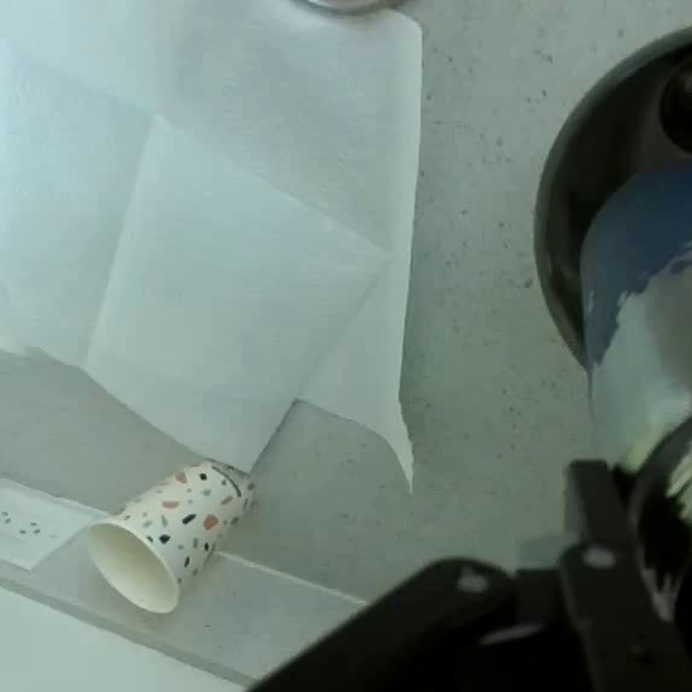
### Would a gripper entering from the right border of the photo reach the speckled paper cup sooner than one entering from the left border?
no

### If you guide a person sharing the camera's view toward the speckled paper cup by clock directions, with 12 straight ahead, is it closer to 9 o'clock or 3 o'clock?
9 o'clock

